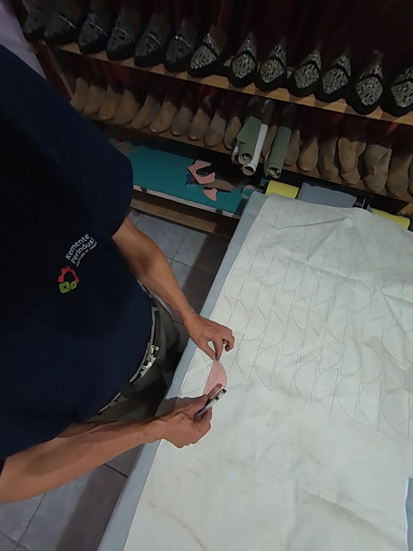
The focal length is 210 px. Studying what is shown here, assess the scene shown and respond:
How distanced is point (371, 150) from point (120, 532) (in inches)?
53.29

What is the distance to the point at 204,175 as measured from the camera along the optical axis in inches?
43.76

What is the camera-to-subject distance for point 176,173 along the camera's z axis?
114.7 centimetres

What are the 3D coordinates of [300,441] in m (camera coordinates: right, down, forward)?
(0.238, 0.419, 0.541)

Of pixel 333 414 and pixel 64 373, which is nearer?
pixel 64 373

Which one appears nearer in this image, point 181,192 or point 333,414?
point 333,414

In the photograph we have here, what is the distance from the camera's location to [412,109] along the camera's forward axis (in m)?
0.60

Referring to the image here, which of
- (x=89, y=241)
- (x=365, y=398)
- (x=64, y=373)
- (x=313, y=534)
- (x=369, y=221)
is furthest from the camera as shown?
(x=369, y=221)

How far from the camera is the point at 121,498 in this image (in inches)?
20.02

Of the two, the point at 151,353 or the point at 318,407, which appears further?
the point at 318,407

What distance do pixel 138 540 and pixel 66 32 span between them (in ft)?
4.92

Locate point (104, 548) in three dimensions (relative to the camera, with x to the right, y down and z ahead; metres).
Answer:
(-0.229, 0.611, 0.480)

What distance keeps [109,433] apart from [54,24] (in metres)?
1.26

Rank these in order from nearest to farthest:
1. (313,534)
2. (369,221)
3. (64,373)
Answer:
(64,373) < (313,534) < (369,221)

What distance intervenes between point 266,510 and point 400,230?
99.1cm

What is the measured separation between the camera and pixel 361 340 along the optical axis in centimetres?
64.7

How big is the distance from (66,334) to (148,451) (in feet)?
1.25

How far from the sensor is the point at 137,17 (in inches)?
28.76

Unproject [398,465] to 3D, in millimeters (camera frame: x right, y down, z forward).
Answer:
(453, 448, 504)

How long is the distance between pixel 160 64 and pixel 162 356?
0.96 metres

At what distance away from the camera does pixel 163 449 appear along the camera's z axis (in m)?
0.53

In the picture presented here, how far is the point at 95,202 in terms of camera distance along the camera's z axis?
35.9cm

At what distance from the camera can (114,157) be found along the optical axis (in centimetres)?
31.3
